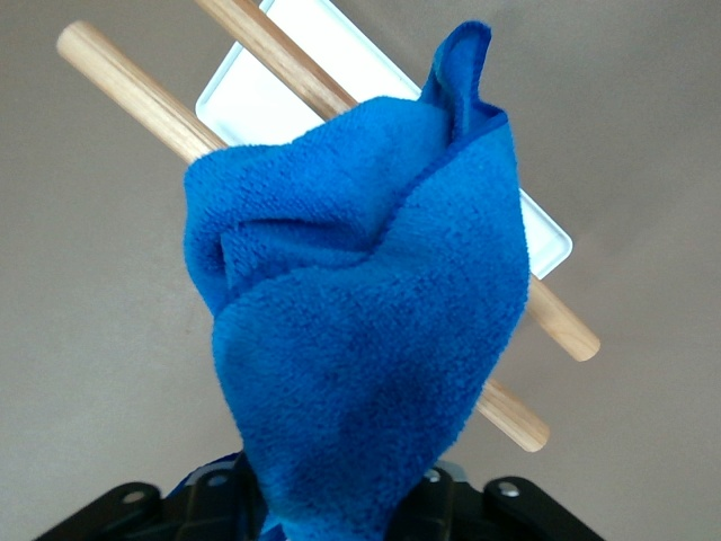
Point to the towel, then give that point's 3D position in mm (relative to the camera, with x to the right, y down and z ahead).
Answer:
(361, 338), at (-1, 15, 107)

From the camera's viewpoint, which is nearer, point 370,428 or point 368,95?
point 370,428

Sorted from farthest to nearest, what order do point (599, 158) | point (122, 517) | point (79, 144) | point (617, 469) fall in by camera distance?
point (617, 469)
point (79, 144)
point (599, 158)
point (122, 517)

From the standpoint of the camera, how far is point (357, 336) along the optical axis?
107 mm

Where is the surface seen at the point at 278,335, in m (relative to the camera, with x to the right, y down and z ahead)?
(-0.021, 0.015, 0.106)

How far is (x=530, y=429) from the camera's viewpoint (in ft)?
0.622

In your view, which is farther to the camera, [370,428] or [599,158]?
[599,158]

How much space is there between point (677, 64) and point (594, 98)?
0.148 feet

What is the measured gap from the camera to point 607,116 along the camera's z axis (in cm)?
25.8

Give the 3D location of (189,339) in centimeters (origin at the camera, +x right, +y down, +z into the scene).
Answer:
(-13.9, 5.2, 34.8)

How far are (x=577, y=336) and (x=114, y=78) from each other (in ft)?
0.702

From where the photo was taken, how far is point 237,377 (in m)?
0.108

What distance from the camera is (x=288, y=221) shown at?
118 mm

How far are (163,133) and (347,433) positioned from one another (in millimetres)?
121

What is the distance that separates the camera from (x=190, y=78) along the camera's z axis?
0.278 metres

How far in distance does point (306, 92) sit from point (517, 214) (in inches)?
3.91

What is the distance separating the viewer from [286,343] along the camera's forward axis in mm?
106

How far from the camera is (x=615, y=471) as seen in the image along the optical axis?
346mm

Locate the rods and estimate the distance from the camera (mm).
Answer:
[148, 102], 151 mm
